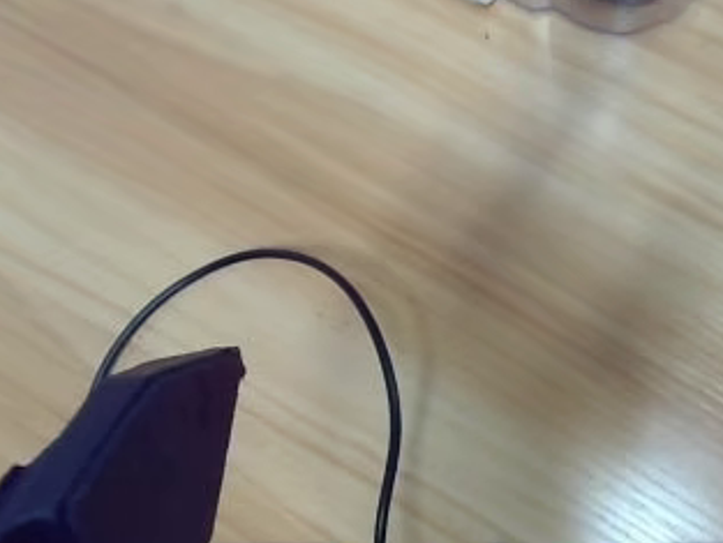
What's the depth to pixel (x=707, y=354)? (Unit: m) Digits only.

0.230

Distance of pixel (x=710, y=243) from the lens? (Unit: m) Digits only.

0.237

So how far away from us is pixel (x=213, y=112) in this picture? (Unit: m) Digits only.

0.303

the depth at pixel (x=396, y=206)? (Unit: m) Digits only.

0.274

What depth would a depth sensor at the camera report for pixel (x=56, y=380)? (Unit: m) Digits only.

0.300

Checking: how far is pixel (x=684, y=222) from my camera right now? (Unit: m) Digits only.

0.241

